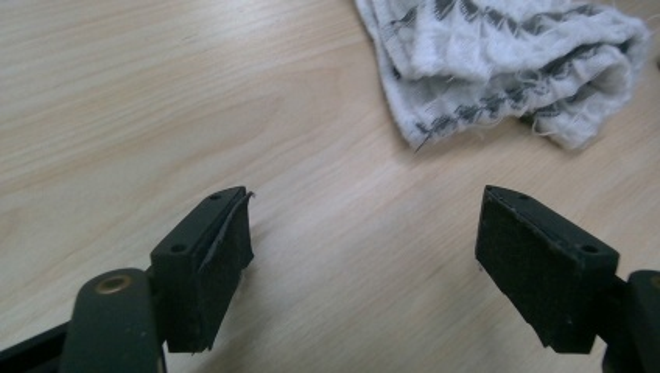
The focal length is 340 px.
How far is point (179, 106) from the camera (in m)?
0.133
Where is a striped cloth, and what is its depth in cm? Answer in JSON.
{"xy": [506, 62], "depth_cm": 12.1}
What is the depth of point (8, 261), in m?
0.103
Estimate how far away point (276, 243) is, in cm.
11.3
